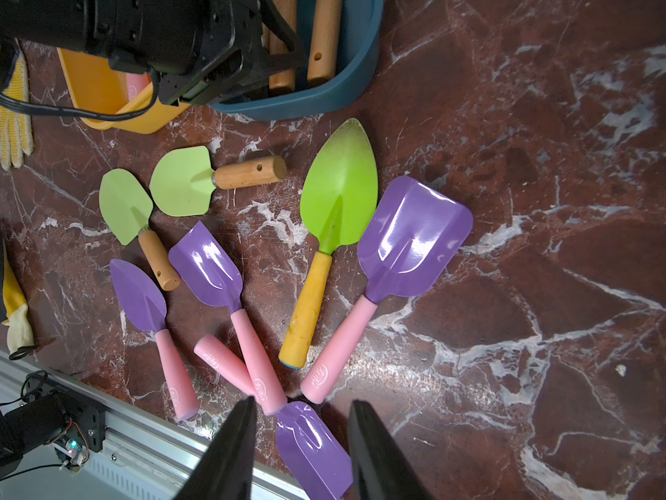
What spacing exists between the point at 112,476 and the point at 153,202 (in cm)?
39.9

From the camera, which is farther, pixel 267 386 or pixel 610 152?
pixel 267 386

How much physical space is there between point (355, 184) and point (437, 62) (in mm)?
110

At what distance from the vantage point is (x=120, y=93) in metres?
0.324

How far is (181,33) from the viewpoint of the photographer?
0.154 meters

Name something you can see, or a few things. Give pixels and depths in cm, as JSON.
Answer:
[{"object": "purple shovel", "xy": [412, 234], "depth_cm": 23.9}, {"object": "bench", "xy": [559, 303], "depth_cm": 23.0}]

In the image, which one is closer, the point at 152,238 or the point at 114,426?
the point at 152,238

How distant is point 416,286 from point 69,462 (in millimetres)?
622

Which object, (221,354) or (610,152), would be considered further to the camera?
(221,354)

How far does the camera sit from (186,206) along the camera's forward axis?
312 mm

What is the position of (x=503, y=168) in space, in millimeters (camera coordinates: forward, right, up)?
(234, 130, 58)

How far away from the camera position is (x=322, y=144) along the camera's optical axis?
271 millimetres

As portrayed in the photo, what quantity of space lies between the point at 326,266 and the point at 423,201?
97 millimetres

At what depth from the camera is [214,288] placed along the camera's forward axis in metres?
0.307

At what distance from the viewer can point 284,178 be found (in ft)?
0.931

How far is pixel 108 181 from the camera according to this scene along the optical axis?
34.9 centimetres

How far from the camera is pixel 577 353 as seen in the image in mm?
229

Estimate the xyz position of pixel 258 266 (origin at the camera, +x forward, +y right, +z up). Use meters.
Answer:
(0.299, -0.082, -0.017)
